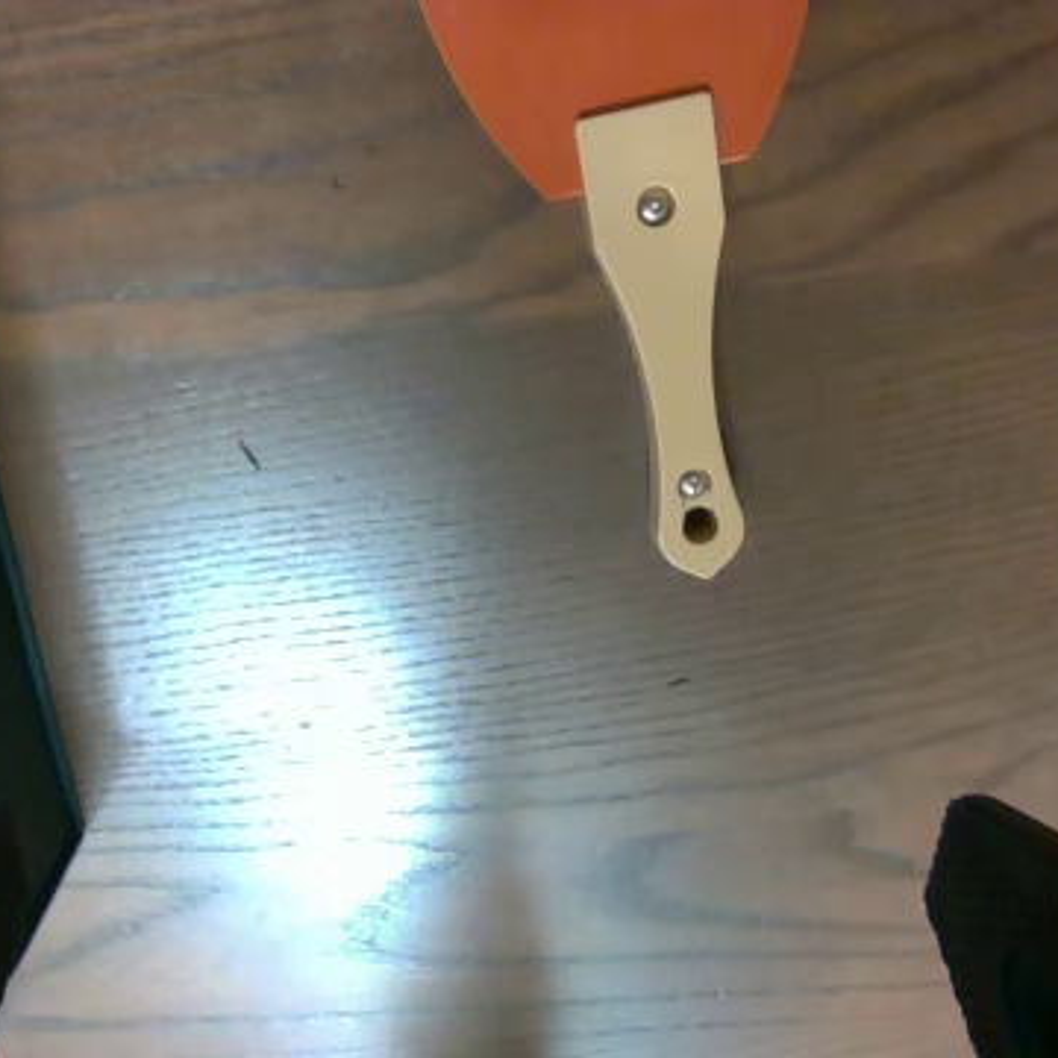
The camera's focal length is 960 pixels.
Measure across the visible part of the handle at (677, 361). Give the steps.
Physical span ≈ 12.7 cm
Endpoints: (643, 106), (707, 578)
Apparent span = √((707 − 643)² + (578 − 106)²) = 476 px
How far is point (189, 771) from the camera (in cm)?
31.3
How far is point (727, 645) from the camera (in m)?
0.300
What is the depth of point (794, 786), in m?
0.319
